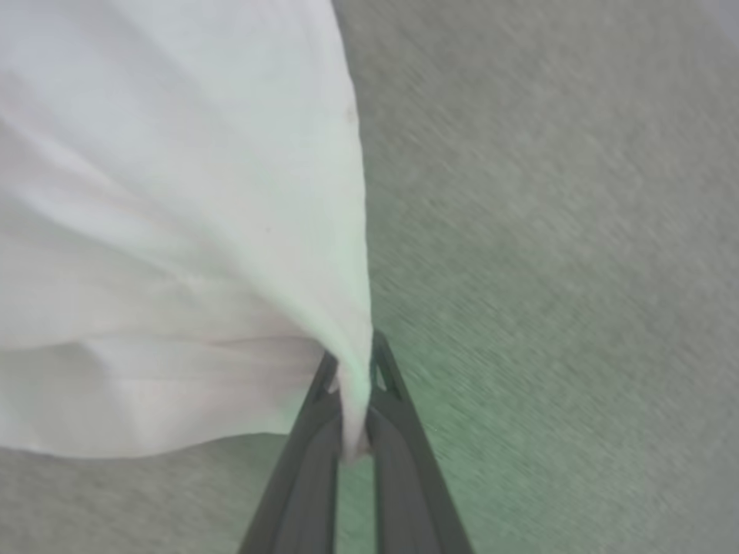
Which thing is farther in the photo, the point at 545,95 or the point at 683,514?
the point at 683,514

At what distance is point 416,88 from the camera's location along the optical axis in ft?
0.400

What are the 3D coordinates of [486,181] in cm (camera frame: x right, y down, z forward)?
(3.9, -3.2, 12.9)

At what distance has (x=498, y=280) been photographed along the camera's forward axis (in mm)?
133

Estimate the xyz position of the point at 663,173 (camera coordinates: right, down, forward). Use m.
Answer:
(0.114, -0.040, 0.150)

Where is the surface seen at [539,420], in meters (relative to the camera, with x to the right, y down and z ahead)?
(0.061, 0.052, 0.141)

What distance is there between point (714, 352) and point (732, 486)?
76 millimetres

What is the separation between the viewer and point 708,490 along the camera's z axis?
0.177m

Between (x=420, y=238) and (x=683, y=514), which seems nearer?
(x=420, y=238)

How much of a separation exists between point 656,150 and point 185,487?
0.202 m

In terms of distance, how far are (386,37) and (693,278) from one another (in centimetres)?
15.4

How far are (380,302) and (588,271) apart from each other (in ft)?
0.260

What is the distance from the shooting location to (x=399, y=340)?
125 mm

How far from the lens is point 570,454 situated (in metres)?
0.147

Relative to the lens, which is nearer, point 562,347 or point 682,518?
point 562,347

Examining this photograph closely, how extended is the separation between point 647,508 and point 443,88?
0.191 metres

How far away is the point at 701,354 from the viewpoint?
164mm

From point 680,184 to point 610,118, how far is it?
0.043m

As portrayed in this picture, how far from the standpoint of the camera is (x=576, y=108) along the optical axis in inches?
5.41

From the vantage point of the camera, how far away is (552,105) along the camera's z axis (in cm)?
13.5

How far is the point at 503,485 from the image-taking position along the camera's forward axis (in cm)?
13.9
